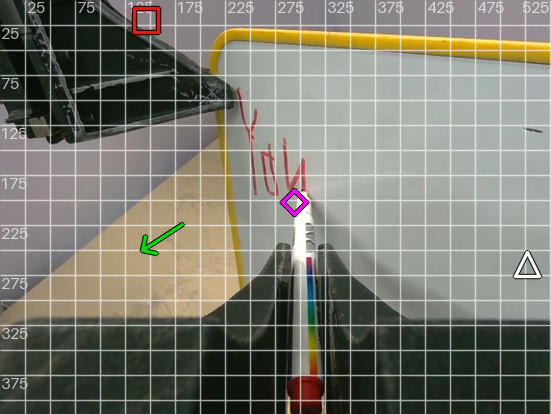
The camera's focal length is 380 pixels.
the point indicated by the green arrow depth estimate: 523 mm
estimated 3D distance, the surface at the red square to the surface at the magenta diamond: 433 mm
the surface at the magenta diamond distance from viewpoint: 225 mm
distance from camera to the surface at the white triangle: 142 mm
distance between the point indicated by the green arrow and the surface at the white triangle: 475 mm
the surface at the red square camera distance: 525 mm
